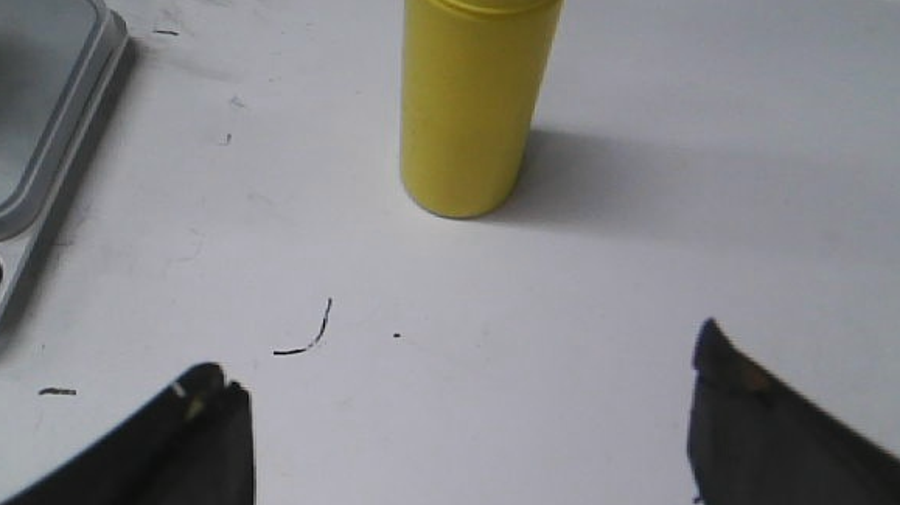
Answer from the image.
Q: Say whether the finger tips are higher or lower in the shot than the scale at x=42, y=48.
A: In the shot, the finger tips appear lower than the scale at x=42, y=48.
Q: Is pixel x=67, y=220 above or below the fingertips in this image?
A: In the image, pixel x=67, y=220 is above the fingertips.
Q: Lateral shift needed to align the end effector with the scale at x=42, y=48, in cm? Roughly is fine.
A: Maybe 21 cm left.
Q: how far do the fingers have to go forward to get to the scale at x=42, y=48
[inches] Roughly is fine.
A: 11 in.
